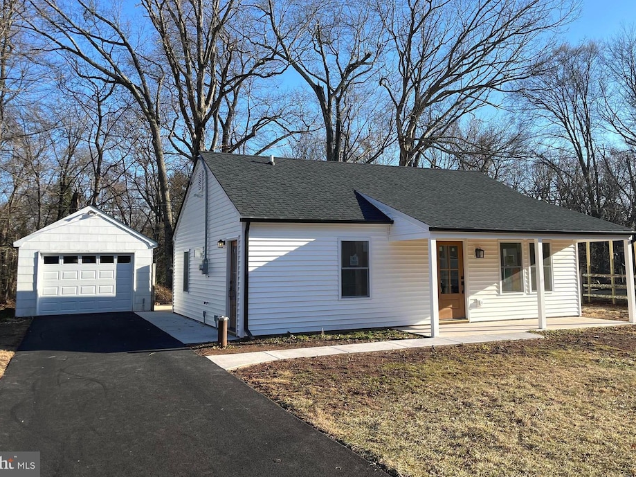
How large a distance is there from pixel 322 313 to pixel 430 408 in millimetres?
5924

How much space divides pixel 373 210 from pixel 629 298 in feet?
24.1

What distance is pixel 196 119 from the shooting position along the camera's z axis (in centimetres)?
2258

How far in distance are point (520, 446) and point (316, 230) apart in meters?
7.57

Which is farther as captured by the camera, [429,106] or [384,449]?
[429,106]

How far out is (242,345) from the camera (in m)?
9.71

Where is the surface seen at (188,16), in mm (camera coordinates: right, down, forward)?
(-6181, -10574, 22720)

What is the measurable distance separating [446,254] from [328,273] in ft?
11.5

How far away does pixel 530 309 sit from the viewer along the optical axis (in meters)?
13.5

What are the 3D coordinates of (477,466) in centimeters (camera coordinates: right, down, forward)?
(129, 184, 384)

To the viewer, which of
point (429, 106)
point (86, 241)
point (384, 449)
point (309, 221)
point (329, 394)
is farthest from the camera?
point (429, 106)

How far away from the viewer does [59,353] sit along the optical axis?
9.13 metres

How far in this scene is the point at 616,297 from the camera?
1763 cm

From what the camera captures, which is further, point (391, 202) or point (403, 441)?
point (391, 202)

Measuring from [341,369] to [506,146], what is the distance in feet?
71.0

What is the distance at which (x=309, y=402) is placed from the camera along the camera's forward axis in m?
5.64

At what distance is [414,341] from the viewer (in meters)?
10.00

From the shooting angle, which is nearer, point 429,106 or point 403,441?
point 403,441

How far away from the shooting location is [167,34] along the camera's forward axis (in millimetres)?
22890

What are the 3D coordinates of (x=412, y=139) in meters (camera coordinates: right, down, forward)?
(5.18, -5.45, 26.23)

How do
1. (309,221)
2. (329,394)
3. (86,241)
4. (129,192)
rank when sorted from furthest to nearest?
1. (129,192)
2. (86,241)
3. (309,221)
4. (329,394)

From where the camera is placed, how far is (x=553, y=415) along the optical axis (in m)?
5.13

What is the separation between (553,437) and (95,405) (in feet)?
16.5
